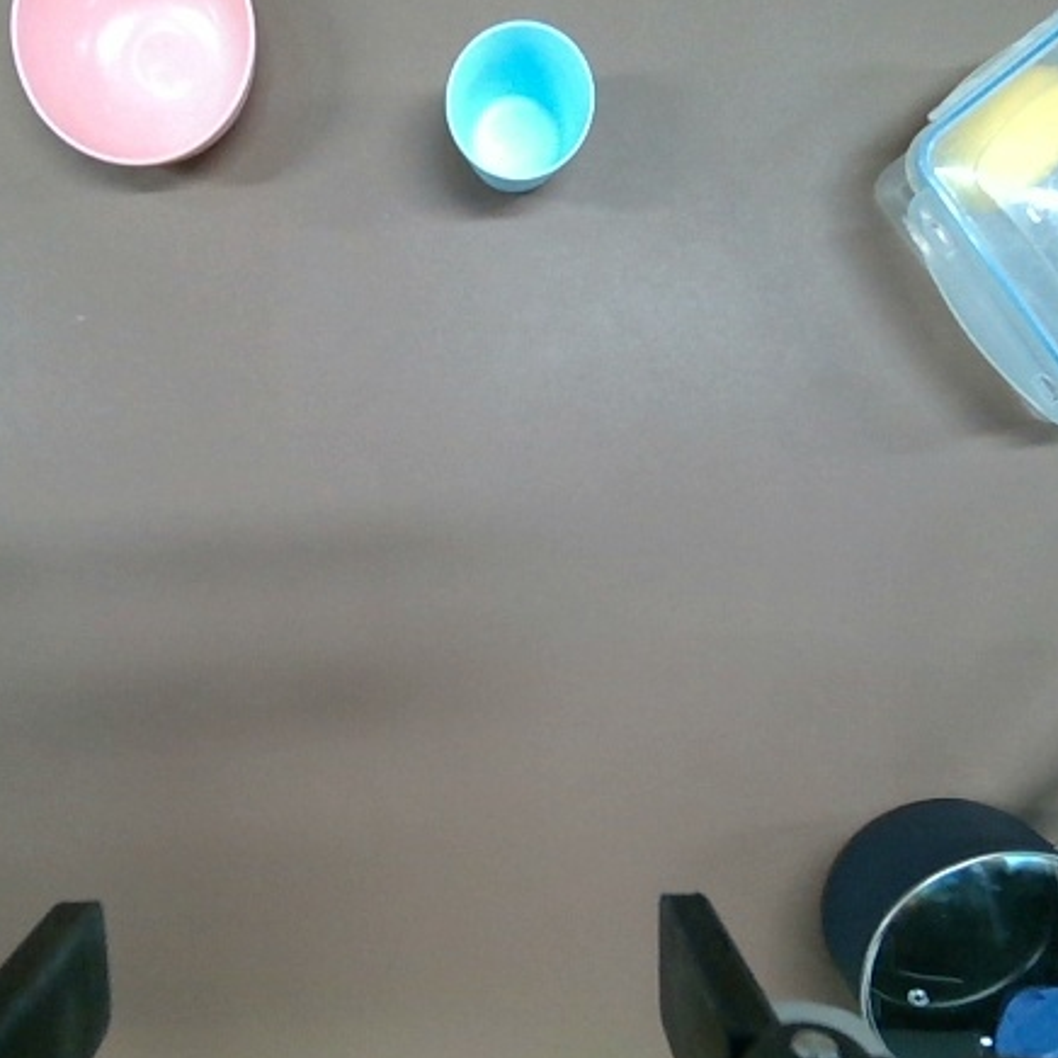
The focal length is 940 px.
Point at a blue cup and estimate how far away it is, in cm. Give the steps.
Location: (522, 83)
Endpoints: (463, 157), (577, 43)
Span in the image = √((577 − 463)² + (157 − 43)²) = 161 px
Actual span ≈ 8.7 cm
Distance from the camera = focal length × actual span / span in the image = 940 × 8.7 / 161 = 50.8 cm
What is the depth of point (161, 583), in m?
0.614
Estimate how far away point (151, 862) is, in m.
0.649
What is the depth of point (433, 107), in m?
0.557
